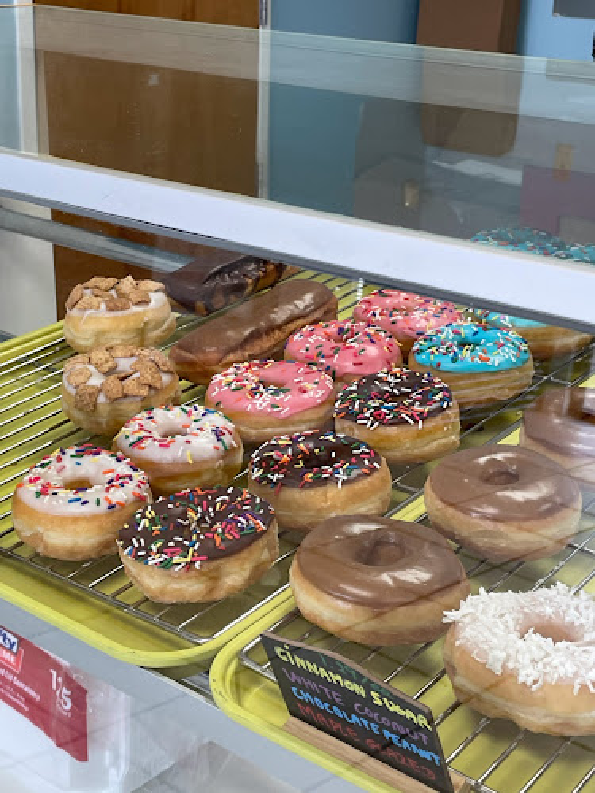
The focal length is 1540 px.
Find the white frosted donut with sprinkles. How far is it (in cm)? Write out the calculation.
Pixel: (78, 501)
Edge pixels: (15, 528), (143, 473)
Size in the image = √((143 - 15)² + (528 - 473)²) = 139 px
Physical size ≈ 8.8 cm
Depth = focal length × physical size / size in the image = 1540 × 8.8 / 139 = 97.5 cm
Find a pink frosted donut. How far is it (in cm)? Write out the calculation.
Pixel: (272, 397)
Edge pixels: (205, 397), (333, 398)
Size in the image = √((333 - 205)² + (398 - 397)²) = 128 px
Physical size ≈ 9.0 cm
Depth = focal length × physical size / size in the image = 1540 × 9.0 / 128 = 108.3 cm
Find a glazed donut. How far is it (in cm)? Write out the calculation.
Pixel: (376, 579)
Edge pixels: (291, 570), (468, 590)
Size in the image = √((468 - 291)² + (590 - 570)²) = 178 px
Physical size ≈ 10.1 cm
Depth = focal length × physical size / size in the image = 1540 × 10.1 / 178 = 87.4 cm
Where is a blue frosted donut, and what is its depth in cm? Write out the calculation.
Pixel: (470, 349)
Edge pixels: (413, 348), (527, 349)
Size in the image = √((527 - 413)² + (349 - 348)²) = 114 px
Physical size ≈ 7.5 cm
Depth = focal length × physical size / size in the image = 1540 × 7.5 / 114 = 101.3 cm
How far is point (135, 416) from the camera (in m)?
1.069
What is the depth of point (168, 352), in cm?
112.8
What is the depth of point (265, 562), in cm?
92.6
